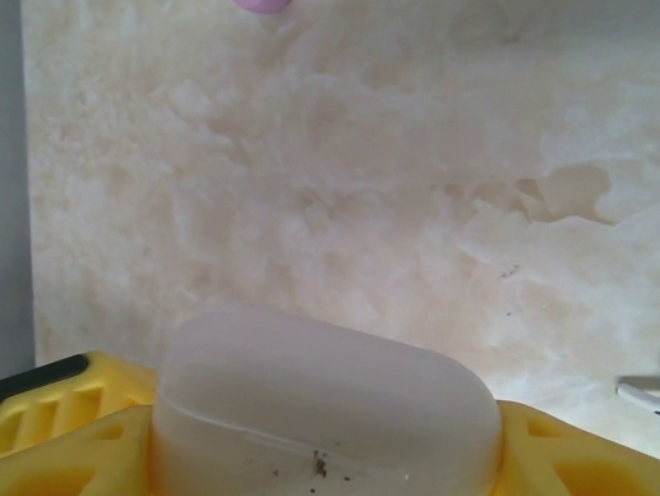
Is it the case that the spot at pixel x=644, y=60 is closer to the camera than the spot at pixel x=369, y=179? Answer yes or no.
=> yes
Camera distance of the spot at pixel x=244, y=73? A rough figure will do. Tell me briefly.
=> That's 33 centimeters.
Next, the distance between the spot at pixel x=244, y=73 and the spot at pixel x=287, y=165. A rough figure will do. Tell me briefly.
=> Close to 7 centimeters.
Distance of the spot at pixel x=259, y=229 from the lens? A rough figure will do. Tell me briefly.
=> The spot at pixel x=259, y=229 sits about 34 centimeters away.
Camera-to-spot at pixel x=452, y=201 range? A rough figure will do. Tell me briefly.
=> 26 centimeters, roughly.
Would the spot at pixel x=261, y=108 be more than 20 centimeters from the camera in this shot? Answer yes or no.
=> yes
